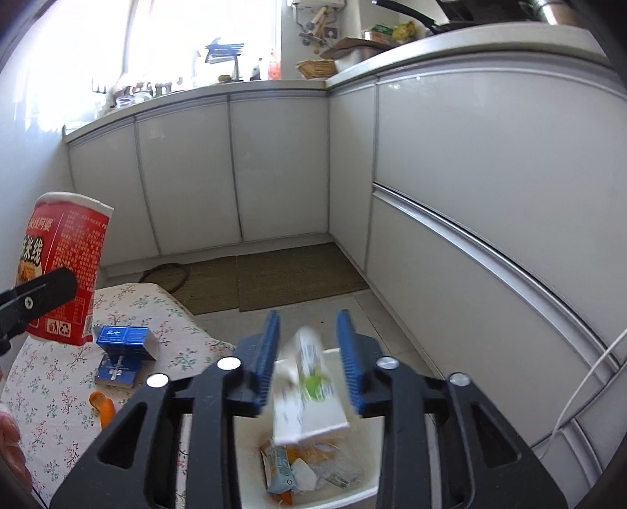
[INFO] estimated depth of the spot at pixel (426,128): 15.6 inches.
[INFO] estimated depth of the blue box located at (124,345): 10.8 inches.
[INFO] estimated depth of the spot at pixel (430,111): 14.5 inches.
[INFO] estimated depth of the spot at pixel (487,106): 9.5 inches.
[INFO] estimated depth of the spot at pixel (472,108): 10.8 inches.
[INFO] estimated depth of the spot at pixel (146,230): 35.0 inches.
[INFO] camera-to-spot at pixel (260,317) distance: 30.4 inches.
